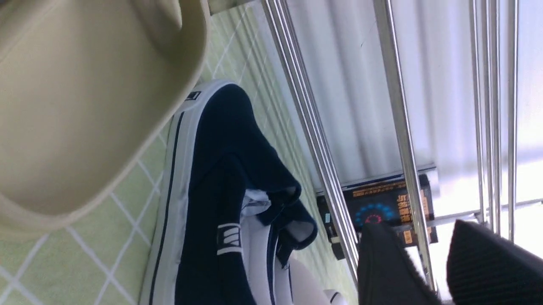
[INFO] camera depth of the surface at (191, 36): 255 millimetres
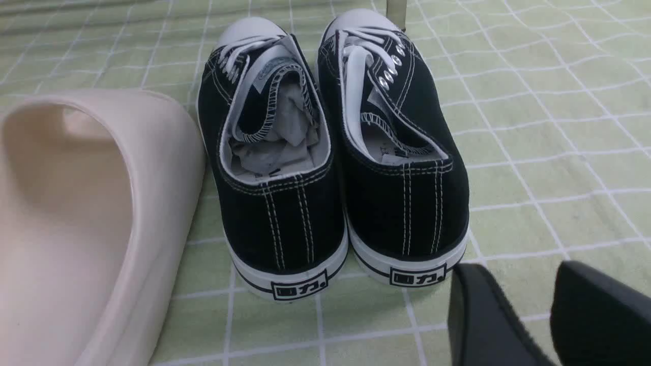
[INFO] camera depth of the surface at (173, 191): 270 millimetres
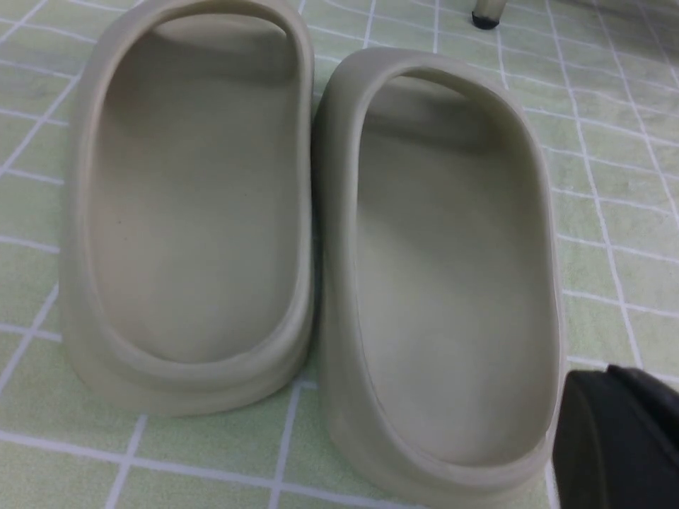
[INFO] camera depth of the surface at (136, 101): 280 millimetres
